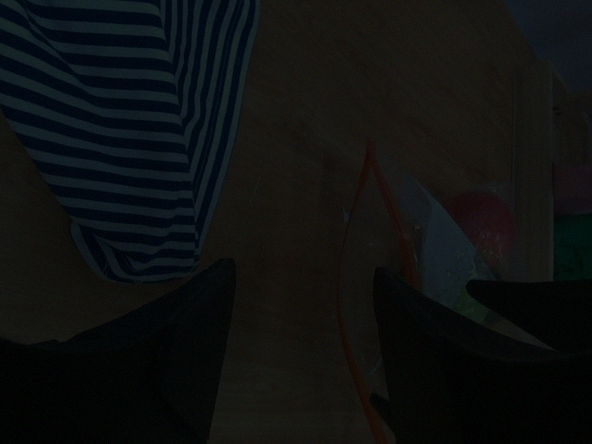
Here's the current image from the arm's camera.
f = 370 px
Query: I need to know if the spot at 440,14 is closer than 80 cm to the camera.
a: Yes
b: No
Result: a
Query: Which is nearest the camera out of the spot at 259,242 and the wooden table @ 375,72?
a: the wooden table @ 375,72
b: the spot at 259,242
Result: b
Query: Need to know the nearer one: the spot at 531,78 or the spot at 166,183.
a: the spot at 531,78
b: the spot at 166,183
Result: b
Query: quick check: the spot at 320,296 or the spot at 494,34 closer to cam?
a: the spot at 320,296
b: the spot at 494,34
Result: a
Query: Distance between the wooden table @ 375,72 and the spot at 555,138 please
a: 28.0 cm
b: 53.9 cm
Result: b
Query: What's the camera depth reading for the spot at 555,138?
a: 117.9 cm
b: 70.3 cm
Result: b
